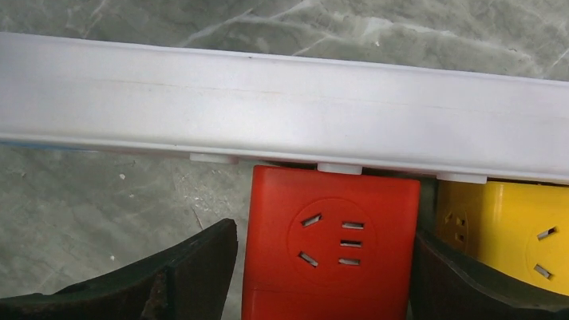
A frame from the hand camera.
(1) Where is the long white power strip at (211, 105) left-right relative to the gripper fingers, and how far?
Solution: Left: 1.1 inches
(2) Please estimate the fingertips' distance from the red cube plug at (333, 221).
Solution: Approx. 1.3 inches
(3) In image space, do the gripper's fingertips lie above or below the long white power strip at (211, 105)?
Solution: Below
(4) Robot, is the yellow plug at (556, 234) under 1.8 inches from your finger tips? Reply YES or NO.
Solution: NO
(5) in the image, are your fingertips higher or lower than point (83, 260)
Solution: Higher
